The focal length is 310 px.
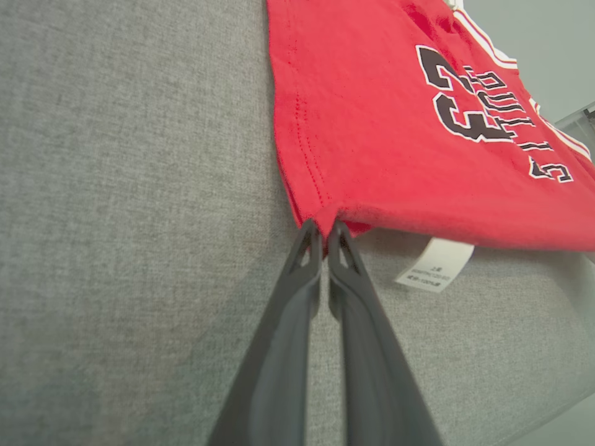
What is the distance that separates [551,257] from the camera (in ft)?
0.875

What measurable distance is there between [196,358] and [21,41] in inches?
4.72

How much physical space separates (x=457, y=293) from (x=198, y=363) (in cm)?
14.9

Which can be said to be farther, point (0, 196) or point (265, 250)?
point (265, 250)

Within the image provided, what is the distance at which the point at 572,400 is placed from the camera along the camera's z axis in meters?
0.246

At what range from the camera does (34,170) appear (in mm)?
89

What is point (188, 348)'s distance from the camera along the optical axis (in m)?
0.100

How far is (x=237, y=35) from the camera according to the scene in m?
0.145

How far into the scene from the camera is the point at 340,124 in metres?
0.158

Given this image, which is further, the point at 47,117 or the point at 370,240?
the point at 370,240

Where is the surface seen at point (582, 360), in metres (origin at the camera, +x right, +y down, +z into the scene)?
(0.270, 0.131, 0.264)

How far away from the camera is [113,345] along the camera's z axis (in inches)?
3.54

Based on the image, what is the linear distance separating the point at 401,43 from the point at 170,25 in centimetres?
17.0

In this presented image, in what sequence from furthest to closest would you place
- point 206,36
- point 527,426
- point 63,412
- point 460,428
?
point 527,426, point 460,428, point 206,36, point 63,412

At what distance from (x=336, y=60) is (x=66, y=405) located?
194mm

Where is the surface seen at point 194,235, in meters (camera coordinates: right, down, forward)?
(-0.036, 0.004, 0.109)

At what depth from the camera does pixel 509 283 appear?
0.697 feet

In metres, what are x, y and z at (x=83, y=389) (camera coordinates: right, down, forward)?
(-0.059, 0.046, 0.084)

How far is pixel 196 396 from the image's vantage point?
9.8cm

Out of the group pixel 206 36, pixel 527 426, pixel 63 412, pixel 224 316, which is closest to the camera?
pixel 63 412

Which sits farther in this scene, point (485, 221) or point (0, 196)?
point (485, 221)

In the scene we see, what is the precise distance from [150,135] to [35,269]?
5.5 cm

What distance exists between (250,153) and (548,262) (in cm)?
28.9
